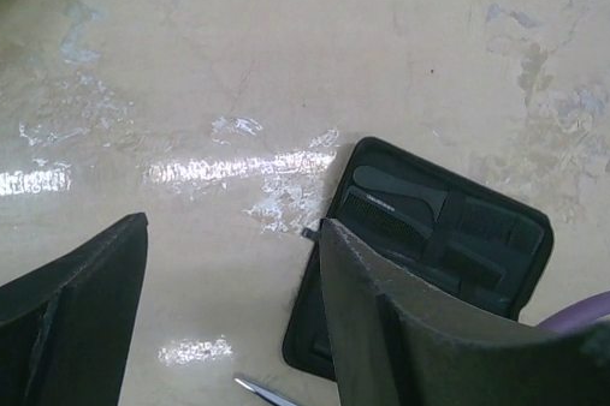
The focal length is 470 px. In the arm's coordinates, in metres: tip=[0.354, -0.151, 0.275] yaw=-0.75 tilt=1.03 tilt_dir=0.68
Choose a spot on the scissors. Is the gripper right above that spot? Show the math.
Scissors: at (283, 404)
Spot straight below the gripper: (177, 231)
Offset right in the image: about 0.093 m
Offset up in the image: about -0.147 m
Image right, in the arm's axes = (cos(yaw), sin(yaw)) = (cos(-0.75), sin(-0.75)) = (0.732, -0.682)
Image up, in the arm's axes = (-sin(yaw), cos(yaw)) = (0.682, 0.732)
Move = offset right * image right + offset up * image up = 0.093 * (0.732, -0.682) + (-0.147) * (0.682, 0.732) = (-0.032, -0.171) m
Target = tip + move = (0.354, -0.151) + (-0.032, -0.171) = (0.322, -0.322) m
Distance to move = sqrt((-0.032)^2 + (-0.171)^2) = 0.174 m
Lined up (within 0.02 m)? 0.174 >= 0.02, so no
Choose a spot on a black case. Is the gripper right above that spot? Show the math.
Black case: at (473, 242)
Spot straight below the gripper: (177, 231)
Offset right in the image: about 0.278 m
Offset up in the image: about -0.011 m
Image right, in the arm's axes = (cos(yaw), sin(yaw)) = (cos(-0.75), sin(-0.75)) = (0.732, -0.682)
Image up, in the arm's axes = (-sin(yaw), cos(yaw)) = (0.682, 0.732)
Move = offset right * image right + offset up * image up = 0.278 * (0.732, -0.682) + (-0.011) * (0.682, 0.732) = (0.196, -0.198) m
Target = tip + move = (0.354, -0.151) + (0.196, -0.198) = (0.550, -0.349) m
Distance to move = sqrt(0.196^2 + (-0.198)^2) = 0.279 m
Lined up (within 0.02 m)? 0.279 >= 0.02, so no
